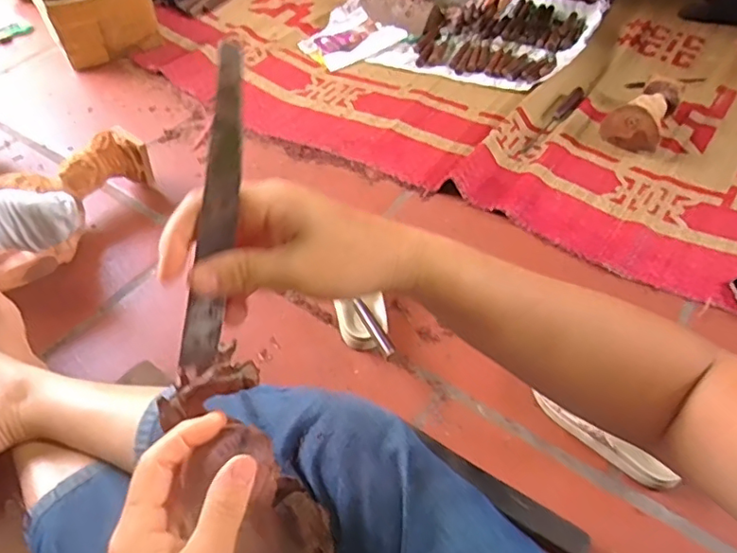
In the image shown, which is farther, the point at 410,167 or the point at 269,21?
the point at 269,21

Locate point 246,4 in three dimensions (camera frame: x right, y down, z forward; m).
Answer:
(-0.326, -0.735, 1.534)

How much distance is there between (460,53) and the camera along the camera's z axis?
1317mm

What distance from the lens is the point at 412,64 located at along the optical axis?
1307 millimetres

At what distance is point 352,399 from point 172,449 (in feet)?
0.70

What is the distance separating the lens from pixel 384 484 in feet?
1.52

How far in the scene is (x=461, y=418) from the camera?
2.518 feet

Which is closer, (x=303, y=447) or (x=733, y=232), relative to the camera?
(x=303, y=447)

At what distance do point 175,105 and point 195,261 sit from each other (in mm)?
1072

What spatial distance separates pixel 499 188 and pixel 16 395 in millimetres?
811

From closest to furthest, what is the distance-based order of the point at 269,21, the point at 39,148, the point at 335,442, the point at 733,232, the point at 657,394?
the point at 657,394, the point at 335,442, the point at 733,232, the point at 39,148, the point at 269,21

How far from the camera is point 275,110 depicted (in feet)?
4.00

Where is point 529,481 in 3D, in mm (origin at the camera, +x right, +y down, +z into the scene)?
(210, 266, 724)

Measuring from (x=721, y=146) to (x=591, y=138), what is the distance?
255 millimetres

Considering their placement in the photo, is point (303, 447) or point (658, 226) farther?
point (658, 226)

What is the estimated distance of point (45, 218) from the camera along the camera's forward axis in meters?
0.72

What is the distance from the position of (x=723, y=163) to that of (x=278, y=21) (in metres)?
1.10

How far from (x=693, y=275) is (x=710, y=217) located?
146 millimetres

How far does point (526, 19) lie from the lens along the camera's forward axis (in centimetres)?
141.3

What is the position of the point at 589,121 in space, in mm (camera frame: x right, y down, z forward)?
(464, -323, 1158)

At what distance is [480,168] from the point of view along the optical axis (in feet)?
3.46

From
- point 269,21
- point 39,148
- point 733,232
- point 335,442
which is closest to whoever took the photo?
point 335,442

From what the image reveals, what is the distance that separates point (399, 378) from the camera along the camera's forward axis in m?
0.82
